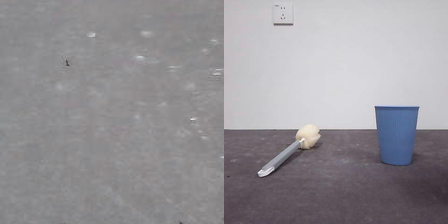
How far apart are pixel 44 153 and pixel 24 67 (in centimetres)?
16.0

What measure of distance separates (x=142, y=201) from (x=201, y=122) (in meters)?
0.119

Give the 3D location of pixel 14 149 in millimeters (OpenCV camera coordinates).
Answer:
(-74, 29, 375)

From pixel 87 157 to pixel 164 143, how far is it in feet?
0.207

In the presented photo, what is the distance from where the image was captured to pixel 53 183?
0.339 meters

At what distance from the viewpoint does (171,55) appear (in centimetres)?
53.7

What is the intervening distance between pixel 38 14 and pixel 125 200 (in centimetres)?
39.2

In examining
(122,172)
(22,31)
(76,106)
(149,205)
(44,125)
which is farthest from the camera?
(22,31)

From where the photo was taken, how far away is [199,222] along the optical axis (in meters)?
0.303

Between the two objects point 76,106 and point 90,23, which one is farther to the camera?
point 90,23

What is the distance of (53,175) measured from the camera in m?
0.347

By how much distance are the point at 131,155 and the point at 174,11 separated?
1.137 feet

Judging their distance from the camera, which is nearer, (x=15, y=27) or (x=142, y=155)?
(x=142, y=155)

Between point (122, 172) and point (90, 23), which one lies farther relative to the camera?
point (90, 23)

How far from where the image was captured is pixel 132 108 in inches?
17.05

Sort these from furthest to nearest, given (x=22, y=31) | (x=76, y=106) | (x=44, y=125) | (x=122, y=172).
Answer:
(x=22, y=31), (x=76, y=106), (x=44, y=125), (x=122, y=172)

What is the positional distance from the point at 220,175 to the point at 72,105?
6.08 inches

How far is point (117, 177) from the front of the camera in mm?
344

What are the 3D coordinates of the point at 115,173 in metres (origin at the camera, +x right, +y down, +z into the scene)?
(0.002, 0.044, 0.348)

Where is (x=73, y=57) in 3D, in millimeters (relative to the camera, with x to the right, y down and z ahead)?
(-41, -57, 532)

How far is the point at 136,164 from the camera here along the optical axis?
14.14 inches

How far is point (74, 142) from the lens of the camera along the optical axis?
38.5 cm

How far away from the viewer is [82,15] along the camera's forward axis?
0.649 metres
